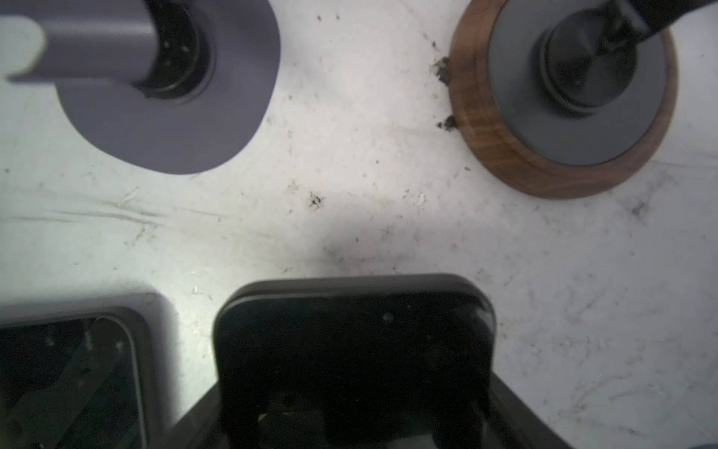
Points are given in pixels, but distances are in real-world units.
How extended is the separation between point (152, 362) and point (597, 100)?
7.37 inches

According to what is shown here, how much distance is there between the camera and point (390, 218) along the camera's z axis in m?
0.102

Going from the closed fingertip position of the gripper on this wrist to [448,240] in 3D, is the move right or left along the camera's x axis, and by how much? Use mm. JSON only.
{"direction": "right", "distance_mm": 38}

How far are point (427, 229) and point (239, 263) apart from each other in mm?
76

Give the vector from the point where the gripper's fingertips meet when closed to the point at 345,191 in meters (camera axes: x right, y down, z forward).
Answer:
(-0.004, -0.061, 0.006)

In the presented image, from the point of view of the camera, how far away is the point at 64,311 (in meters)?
0.094

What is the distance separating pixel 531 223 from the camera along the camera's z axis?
0.345 ft

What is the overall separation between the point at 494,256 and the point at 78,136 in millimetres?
170

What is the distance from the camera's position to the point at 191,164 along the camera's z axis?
0.098 metres

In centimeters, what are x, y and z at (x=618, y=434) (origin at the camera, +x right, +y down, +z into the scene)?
(11.1, 8.4, 10.6)

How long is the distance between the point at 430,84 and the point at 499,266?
76 mm

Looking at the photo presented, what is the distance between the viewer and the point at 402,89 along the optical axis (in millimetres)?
103

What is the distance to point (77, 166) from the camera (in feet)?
0.316

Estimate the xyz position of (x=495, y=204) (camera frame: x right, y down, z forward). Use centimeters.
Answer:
(5.8, -0.6, 10.4)

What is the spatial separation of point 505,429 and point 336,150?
9.5 centimetres

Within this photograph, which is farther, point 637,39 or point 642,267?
point 642,267

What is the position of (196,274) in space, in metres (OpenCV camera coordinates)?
(-0.062, 0.020, 0.098)

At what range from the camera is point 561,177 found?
0.318 ft

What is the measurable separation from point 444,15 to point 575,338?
0.137 meters

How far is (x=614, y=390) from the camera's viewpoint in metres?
0.106

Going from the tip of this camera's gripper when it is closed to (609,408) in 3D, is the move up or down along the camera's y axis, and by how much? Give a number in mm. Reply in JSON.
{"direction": "down", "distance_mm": 24}

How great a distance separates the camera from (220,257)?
0.323ft

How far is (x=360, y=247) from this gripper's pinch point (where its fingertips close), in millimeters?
41
